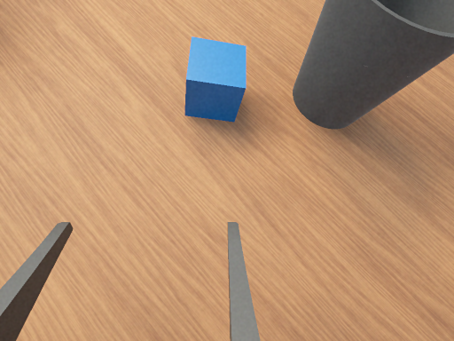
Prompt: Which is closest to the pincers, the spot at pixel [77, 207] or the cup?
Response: spot at pixel [77, 207]

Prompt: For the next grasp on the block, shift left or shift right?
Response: right

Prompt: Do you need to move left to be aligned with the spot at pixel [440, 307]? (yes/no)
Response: no

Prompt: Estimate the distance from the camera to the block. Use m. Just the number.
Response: 0.178

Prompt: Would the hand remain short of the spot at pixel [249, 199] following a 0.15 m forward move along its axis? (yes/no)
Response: no

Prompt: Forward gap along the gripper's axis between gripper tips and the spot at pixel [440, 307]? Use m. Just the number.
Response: 0.011

